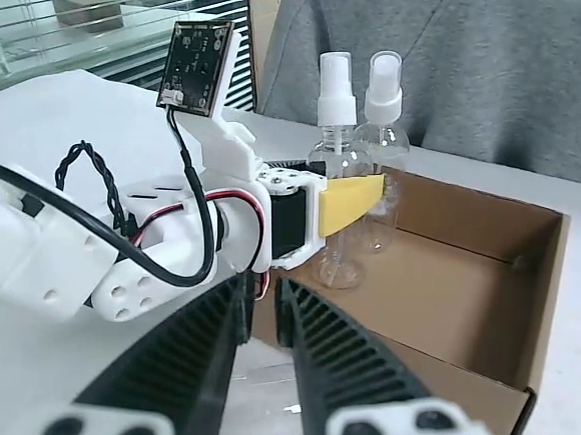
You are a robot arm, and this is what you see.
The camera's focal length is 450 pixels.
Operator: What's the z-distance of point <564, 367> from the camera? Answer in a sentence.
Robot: The range from the camera to point <564, 367> is 26.0 centimetres.
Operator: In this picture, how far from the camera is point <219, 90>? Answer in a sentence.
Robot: In camera coordinates, point <219, 90> has a depth of 17.6 centimetres.
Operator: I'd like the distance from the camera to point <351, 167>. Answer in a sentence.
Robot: Point <351, 167> lies at roughly 27.6 centimetres from the camera.
